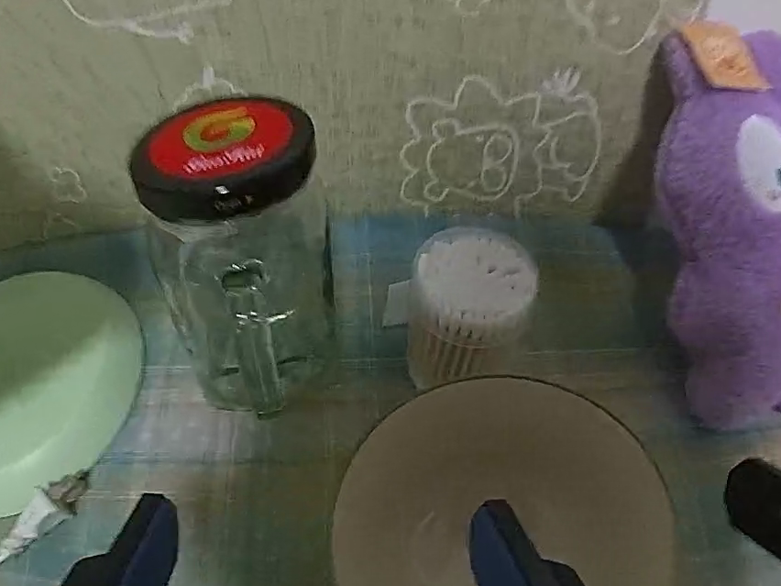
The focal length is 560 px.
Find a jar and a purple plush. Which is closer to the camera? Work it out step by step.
Jar: at (226, 187), depth: about 17.9 cm
Purple plush: at (752, 187), depth: about 20.6 cm
Comparison: 17.9 < 20.6
Closer to the camera: jar
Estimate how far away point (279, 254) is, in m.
0.204
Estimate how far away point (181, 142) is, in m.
0.196
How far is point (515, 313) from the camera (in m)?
0.228
